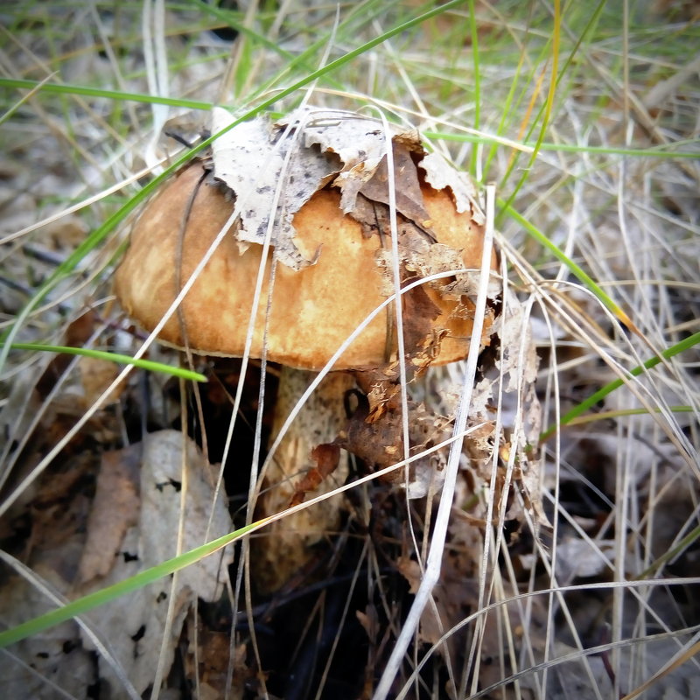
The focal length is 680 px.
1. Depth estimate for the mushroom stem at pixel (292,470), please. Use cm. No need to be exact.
19 centimeters
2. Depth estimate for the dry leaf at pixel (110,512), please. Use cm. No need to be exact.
19 centimeters
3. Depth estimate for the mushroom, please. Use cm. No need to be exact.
15 centimeters
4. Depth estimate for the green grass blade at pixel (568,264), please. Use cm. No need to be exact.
19 centimeters
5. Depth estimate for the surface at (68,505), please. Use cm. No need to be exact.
20 centimeters
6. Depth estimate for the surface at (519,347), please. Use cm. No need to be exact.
17 centimeters
